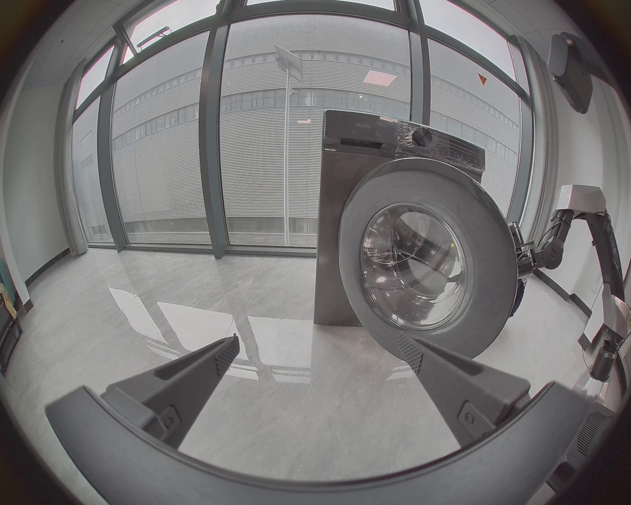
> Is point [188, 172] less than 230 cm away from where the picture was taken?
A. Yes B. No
A
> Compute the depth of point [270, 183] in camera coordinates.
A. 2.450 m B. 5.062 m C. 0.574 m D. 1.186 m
D
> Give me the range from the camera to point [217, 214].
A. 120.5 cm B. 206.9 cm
A
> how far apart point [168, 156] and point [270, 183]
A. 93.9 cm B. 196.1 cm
A
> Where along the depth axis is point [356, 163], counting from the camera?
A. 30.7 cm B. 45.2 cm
B
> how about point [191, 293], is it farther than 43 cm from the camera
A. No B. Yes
B
